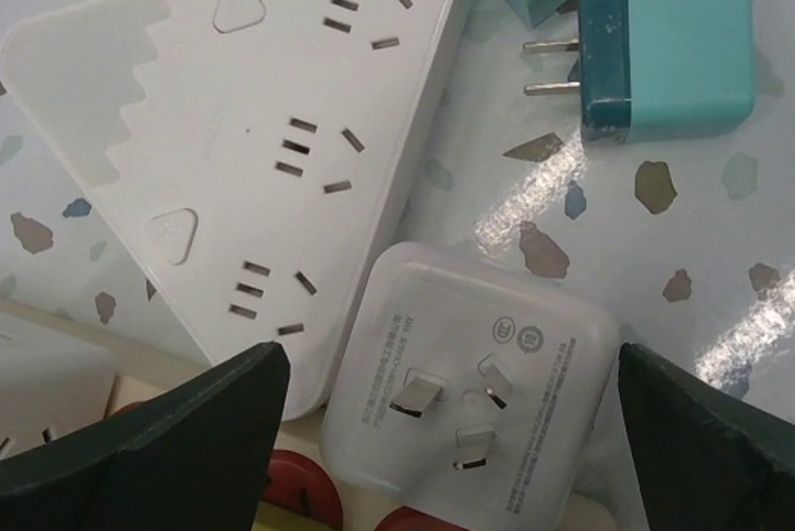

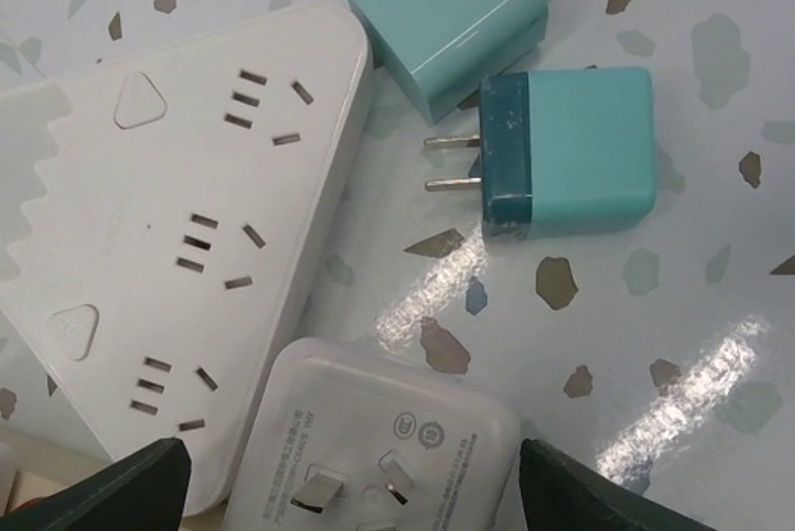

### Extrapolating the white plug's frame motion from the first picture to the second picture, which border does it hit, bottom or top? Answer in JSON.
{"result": "bottom"}

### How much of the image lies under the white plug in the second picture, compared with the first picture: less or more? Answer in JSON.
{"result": "less"}

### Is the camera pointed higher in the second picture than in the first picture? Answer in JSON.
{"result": "yes"}

